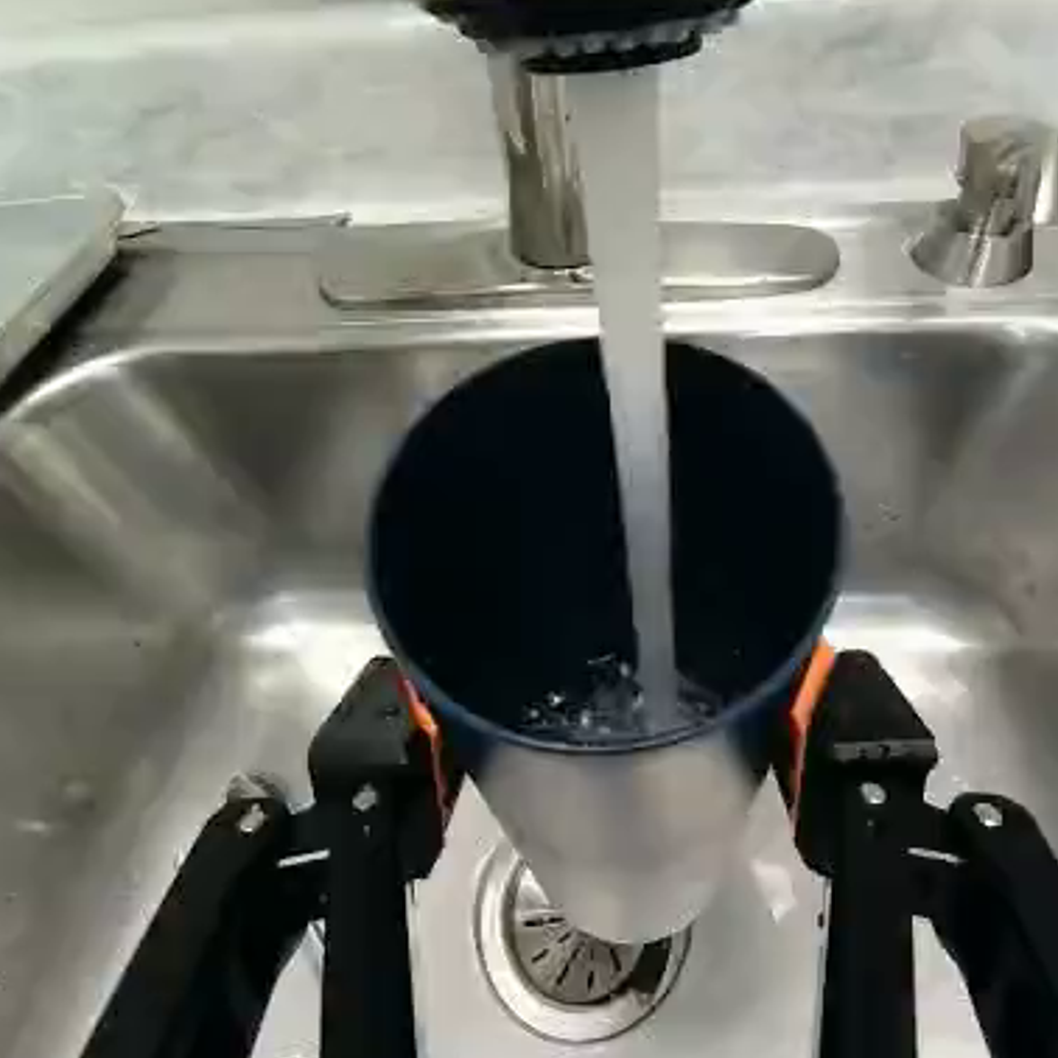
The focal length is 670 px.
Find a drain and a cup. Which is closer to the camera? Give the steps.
Drain: pixel (572, 983), depth ≈ 33.9 cm
Cup: pixel (496, 535), depth ≈ 14.6 cm
Depths: 14.6 < 33.9
Closer: cup
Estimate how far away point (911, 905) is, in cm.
10.3
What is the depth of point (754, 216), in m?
0.362
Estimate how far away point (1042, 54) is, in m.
0.329
